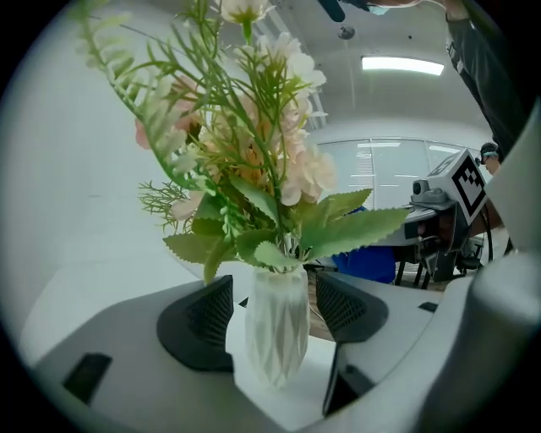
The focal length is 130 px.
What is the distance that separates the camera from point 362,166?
184.5 centimetres

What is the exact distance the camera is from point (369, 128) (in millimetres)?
1669

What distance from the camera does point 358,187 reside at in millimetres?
1905

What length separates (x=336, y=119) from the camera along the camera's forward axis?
75.70 inches

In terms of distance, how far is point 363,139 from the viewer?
177.2 cm

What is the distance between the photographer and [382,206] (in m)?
1.73

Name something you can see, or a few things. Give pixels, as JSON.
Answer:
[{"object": "vase", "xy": [275, 329]}]

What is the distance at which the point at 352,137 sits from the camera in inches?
72.75

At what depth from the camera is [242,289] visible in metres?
1.11
